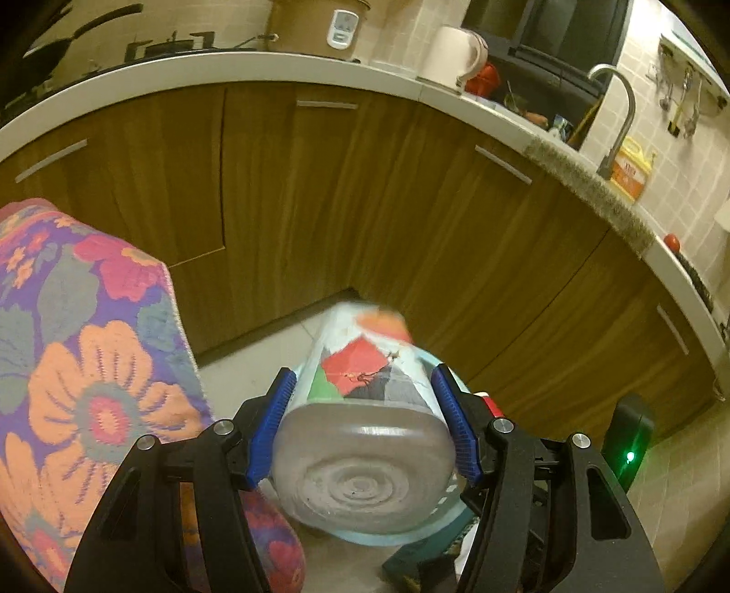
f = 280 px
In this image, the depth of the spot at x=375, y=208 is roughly 78.1 cm.
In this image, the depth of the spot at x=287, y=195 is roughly 55.0 cm.
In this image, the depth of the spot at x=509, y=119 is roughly 43.1 cm.
